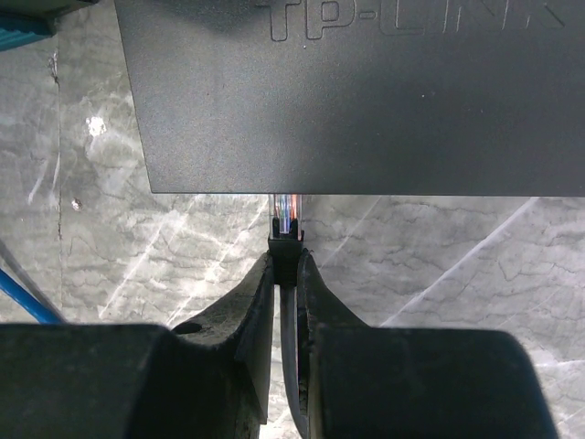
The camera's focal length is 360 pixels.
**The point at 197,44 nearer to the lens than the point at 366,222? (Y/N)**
Y

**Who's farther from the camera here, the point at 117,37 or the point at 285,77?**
the point at 117,37

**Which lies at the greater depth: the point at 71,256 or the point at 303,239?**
the point at 71,256

